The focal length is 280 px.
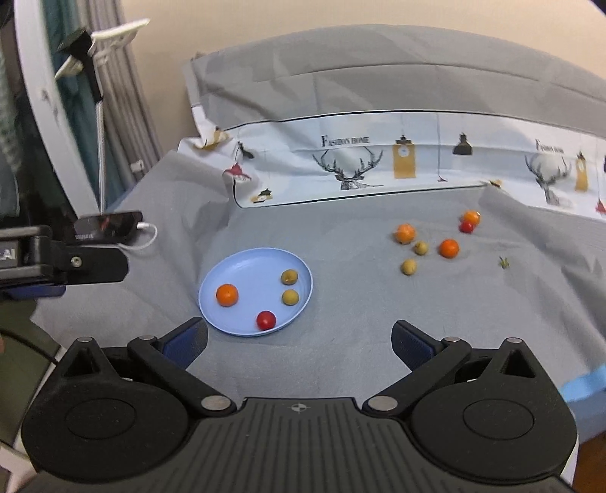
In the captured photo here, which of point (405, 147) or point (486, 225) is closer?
point (486, 225)

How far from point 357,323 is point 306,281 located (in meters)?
0.114

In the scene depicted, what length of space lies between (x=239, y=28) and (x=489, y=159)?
85.7 cm

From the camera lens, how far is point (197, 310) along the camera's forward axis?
461 millimetres

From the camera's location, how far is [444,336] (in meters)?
0.380

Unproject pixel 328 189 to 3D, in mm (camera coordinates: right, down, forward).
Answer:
(73, -170, 727)

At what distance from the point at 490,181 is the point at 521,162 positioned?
0.160 metres

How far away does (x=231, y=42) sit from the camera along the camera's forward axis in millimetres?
731

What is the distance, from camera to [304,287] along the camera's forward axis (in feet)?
1.576

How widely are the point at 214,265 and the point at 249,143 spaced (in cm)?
37.3

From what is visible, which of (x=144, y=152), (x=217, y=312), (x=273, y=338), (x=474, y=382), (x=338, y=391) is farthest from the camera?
(x=144, y=152)

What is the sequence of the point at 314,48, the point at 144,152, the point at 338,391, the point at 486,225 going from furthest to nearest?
the point at 144,152 → the point at 314,48 → the point at 486,225 → the point at 338,391

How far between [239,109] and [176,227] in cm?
41.3

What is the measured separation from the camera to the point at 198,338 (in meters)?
0.118

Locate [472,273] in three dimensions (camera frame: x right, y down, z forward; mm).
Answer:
(320, 35, 455)

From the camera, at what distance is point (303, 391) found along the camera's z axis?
353mm

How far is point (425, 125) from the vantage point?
627mm

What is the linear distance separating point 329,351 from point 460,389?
1.165 feet

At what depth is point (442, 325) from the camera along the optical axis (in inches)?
15.54

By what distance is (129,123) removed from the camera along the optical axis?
0.834 metres

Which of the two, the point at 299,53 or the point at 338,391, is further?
the point at 299,53

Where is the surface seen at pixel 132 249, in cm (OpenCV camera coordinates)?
(-26.9, -0.8, 40.0)

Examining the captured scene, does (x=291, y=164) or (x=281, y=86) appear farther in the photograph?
(x=291, y=164)
